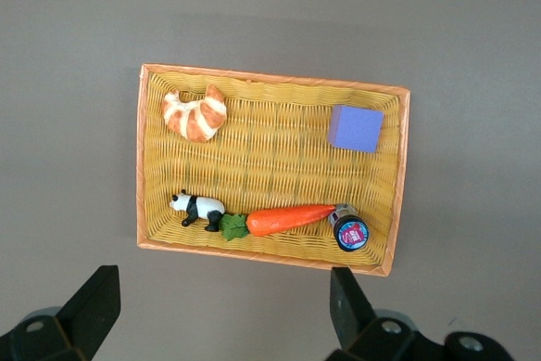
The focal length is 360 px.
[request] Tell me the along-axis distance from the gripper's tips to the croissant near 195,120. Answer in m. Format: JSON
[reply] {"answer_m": 0.391}
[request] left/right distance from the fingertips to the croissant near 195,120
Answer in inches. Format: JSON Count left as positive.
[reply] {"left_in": 2.7}
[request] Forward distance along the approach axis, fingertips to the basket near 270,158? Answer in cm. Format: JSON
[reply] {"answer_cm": 43.2}
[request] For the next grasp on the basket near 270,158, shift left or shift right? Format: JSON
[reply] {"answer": "right"}
